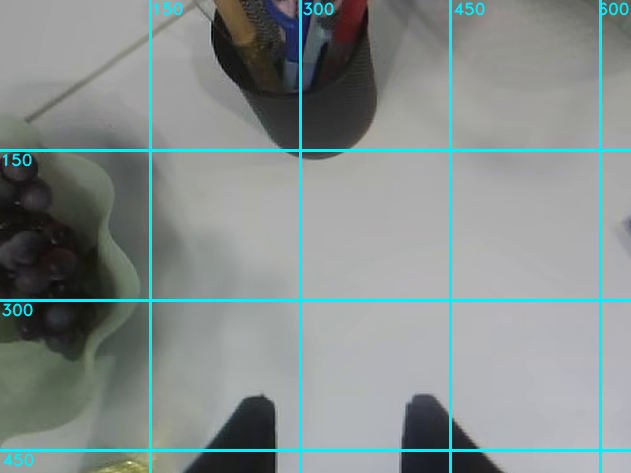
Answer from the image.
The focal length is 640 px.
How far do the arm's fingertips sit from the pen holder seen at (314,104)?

25.4 cm

